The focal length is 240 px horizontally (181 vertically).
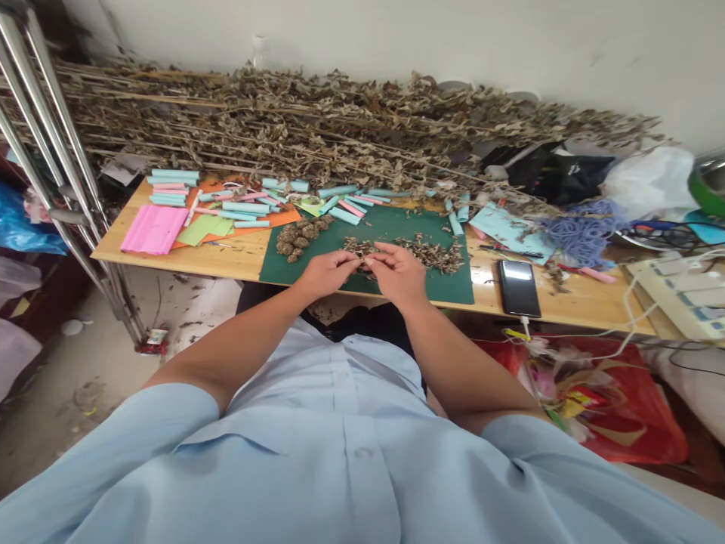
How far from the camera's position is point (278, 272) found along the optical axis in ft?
1.51

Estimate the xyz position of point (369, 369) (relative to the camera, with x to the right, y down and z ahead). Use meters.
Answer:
(0.008, 0.218, 0.417)

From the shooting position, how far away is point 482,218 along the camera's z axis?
65.1cm

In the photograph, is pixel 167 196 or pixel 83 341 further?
pixel 83 341

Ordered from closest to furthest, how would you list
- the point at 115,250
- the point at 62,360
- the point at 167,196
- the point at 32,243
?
1. the point at 115,250
2. the point at 167,196
3. the point at 32,243
4. the point at 62,360

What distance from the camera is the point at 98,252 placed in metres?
0.37

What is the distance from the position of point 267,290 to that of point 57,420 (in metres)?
1.17

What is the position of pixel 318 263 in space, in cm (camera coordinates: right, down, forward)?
(-7.7, -1.9, 40.9)

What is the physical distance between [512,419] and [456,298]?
0.932 feet

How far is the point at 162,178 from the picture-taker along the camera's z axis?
0.45 m

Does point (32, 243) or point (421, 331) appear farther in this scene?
point (32, 243)

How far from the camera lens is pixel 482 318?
4.892ft

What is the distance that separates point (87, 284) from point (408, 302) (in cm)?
131.5

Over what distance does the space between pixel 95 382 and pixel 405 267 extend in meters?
1.36

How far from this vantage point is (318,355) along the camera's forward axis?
0.42m

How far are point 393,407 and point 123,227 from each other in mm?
632

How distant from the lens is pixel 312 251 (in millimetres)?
496

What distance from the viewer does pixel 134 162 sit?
47.0 centimetres

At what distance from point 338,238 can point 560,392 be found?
1.04 meters

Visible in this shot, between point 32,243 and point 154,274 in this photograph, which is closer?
point 32,243

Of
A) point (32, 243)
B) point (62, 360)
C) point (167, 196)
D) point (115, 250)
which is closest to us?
point (115, 250)

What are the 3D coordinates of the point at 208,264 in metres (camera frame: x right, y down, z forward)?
(-0.306, -0.021, 0.423)

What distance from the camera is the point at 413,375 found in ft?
1.74
